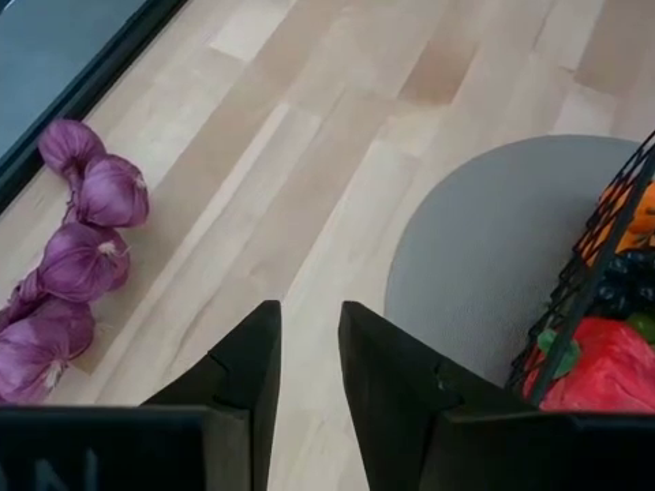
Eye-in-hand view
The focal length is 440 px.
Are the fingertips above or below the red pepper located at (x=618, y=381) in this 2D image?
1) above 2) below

1

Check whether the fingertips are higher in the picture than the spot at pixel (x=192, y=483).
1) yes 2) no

1

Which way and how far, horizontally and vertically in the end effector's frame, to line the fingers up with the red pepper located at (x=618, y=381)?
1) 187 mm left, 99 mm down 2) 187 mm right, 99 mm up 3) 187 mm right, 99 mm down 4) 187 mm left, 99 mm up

3

